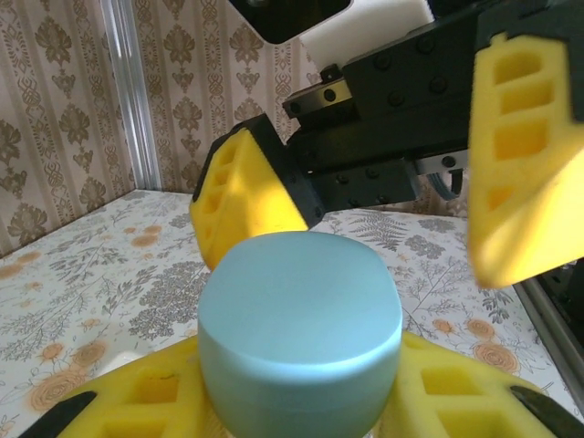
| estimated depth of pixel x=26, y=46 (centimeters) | 54 |
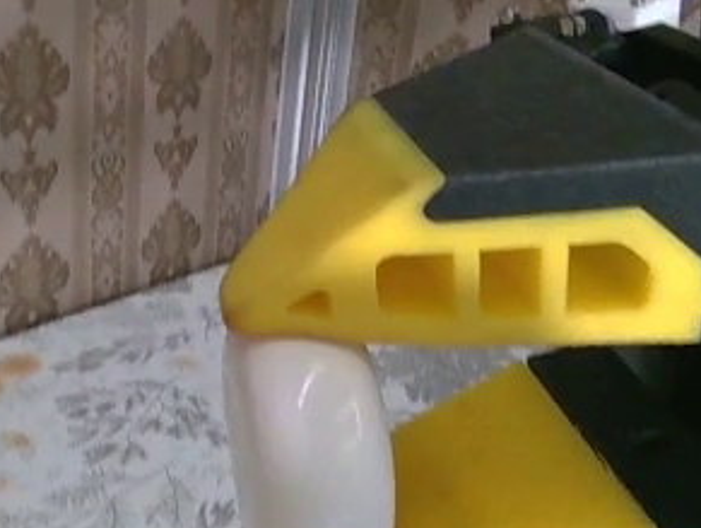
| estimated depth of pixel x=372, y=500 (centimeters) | 13 |
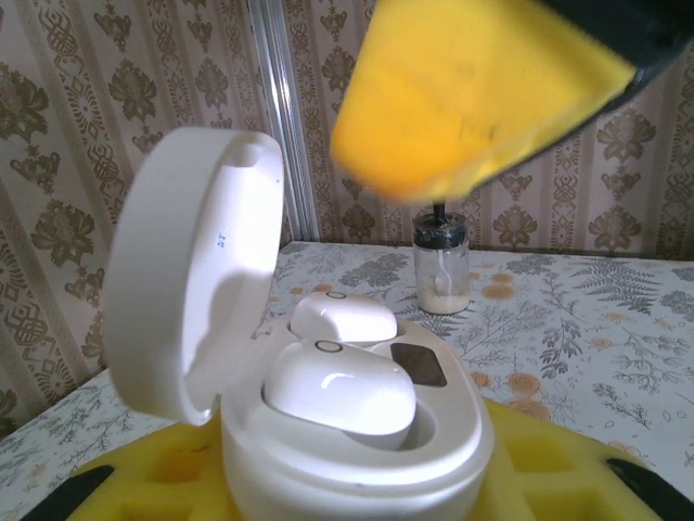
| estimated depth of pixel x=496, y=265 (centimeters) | 61 |
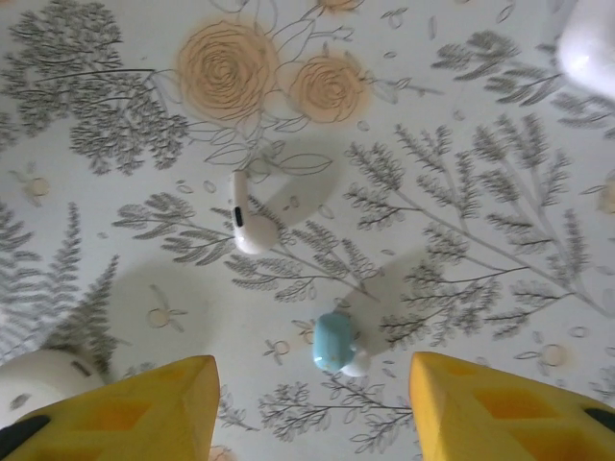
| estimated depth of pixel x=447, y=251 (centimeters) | 15 |
